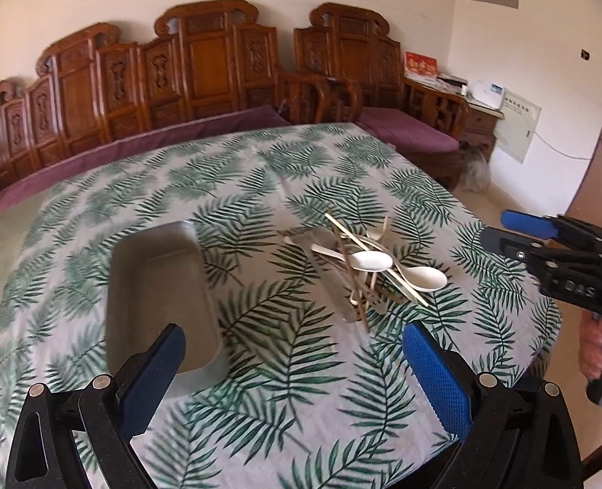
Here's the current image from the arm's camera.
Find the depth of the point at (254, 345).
27.2 centimetres
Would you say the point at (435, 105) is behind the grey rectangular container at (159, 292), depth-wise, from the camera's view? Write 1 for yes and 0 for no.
1
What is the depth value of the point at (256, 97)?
121.0 centimetres
